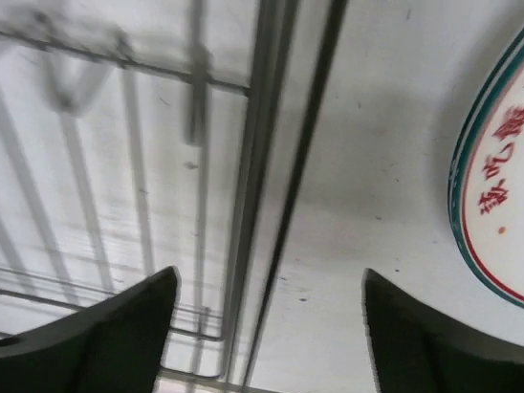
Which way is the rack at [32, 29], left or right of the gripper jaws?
left
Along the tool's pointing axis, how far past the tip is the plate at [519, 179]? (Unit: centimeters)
3.9 centimeters
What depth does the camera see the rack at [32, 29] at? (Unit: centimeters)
15.8 centimeters
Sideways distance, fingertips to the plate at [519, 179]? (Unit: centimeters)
right: 10.7 centimeters
